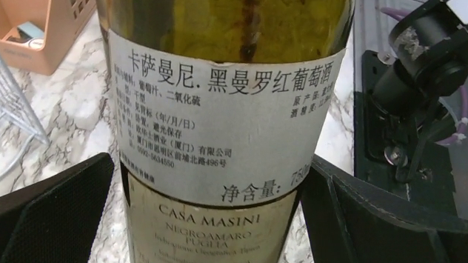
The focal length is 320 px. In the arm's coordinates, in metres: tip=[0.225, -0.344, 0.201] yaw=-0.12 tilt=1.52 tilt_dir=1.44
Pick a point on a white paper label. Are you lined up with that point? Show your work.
White paper label: at (220, 124)
Going straight down, the gripper lands at: (182, 259)
Offset right in the picture ≈ -0.002 m
Offset up in the picture ≈ -0.028 m (as if seen from straight overhead; perspective puts the point's pixel above the landing spot)
Picture right, in the arm's axes = (cos(yaw), sin(yaw)) = (cos(-0.12), sin(-0.12)) = (0.993, -0.120)
Picture up, in the arm's axes = (-sin(yaw), cos(yaw)) = (0.120, 0.993)
Move = offset right * picture right + offset up * picture up = -0.002 * (0.993, -0.120) + (-0.028) * (0.120, 0.993) = (-0.005, -0.028) m
Goal = tip + move = (0.225, -0.344) + (-0.005, -0.028) = (0.220, -0.372) m
Distance to move = sqrt((-0.005)^2 + (-0.028)^2) = 0.028 m
Lined up (within 0.02 m)? 0.028 >= 0.02, so no
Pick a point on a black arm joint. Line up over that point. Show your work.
Black arm joint: at (427, 60)
Going straight down, the gripper lands at: (182, 259)
Offset right in the picture ≈ 0.237 m
Offset up in the picture ≈ 0.170 m
Picture right, in the arm's axes = (cos(yaw), sin(yaw)) = (cos(-0.12), sin(-0.12)) = (0.993, -0.120)
Picture up, in the arm's axes = (-sin(yaw), cos(yaw)) = (0.120, 0.993)
Move = offset right * picture right + offset up * picture up = 0.237 * (0.993, -0.120) + 0.170 * (0.120, 0.993) = (0.256, 0.140) m
Goal = tip + move = (0.225, -0.344) + (0.256, 0.140) = (0.481, -0.204) m
Distance to move = sqrt(0.256^2 + 0.140^2) = 0.292 m
Already lined up (within 0.02 m)? 0.292 >= 0.02, so no
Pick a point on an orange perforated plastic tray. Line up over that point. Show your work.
Orange perforated plastic tray: at (13, 19)
Going straight down, the gripper lands at: (182, 259)
Offset right in the picture ≈ -0.232 m
Offset up in the picture ≈ 0.273 m
Picture right, in the arm's axes = (cos(yaw), sin(yaw)) = (cos(-0.12), sin(-0.12)) = (0.993, -0.120)
Picture up, in the arm's axes = (-sin(yaw), cos(yaw)) = (0.120, 0.993)
Move = offset right * picture right + offset up * picture up = -0.232 * (0.993, -0.120) + 0.273 * (0.120, 0.993) = (-0.198, 0.299) m
Goal = tip + move = (0.225, -0.344) + (-0.198, 0.299) = (0.027, -0.045) m
Distance to move = sqrt((-0.198)^2 + 0.299^2) = 0.359 m
Already lined up (within 0.02 m)? 0.359 >= 0.02, so no
